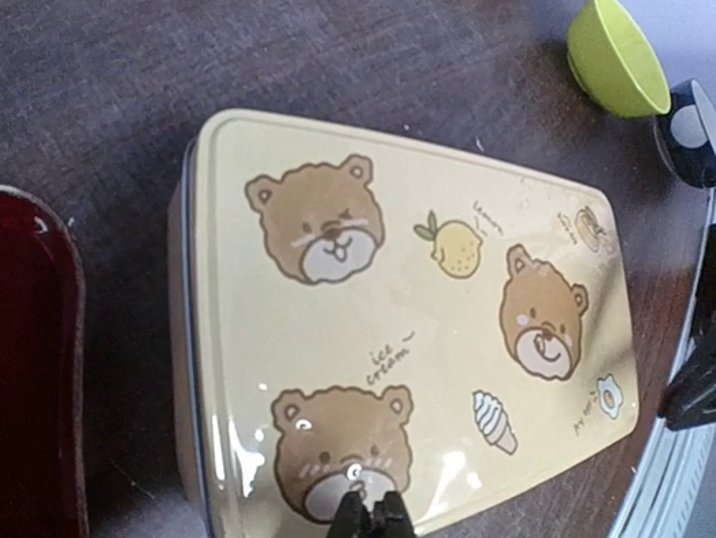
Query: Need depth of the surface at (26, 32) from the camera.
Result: Depth: 12.7 centimetres.
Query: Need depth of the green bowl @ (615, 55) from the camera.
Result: Depth: 26.6 centimetres.
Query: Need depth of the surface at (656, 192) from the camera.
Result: Depth: 36.4 centimetres.
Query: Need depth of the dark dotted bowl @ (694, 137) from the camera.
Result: Depth: 33.7 centimetres.
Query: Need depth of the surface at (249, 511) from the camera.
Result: Depth: 8.8 centimetres.
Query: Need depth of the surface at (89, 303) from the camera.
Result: Depth: 12.7 centimetres.
